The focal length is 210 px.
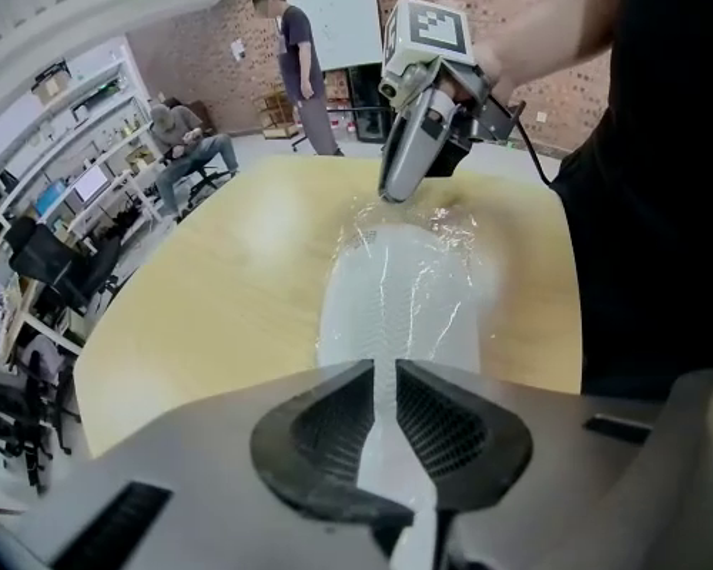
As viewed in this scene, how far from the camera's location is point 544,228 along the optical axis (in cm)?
18.6

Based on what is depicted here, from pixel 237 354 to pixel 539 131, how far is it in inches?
115.52

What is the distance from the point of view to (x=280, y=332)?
0.193m

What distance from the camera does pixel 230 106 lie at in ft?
9.766

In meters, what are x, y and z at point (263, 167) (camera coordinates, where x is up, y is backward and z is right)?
(0.245, -0.407, -0.206)

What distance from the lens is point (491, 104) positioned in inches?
5.60

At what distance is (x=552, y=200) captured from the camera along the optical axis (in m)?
0.205

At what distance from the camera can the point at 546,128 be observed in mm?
1391

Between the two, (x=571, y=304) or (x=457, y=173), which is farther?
(x=457, y=173)

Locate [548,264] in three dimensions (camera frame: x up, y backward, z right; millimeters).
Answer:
(16, -164, 188)

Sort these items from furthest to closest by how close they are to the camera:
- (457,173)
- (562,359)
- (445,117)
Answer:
(457,173), (445,117), (562,359)

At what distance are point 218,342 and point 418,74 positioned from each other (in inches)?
12.36

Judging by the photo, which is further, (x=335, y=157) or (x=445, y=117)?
(x=335, y=157)

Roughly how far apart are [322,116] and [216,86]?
3.501 meters

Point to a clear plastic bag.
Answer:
(407,275)

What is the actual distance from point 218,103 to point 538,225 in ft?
17.482

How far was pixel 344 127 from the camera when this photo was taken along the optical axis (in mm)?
2088

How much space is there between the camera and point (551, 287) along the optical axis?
0.152m
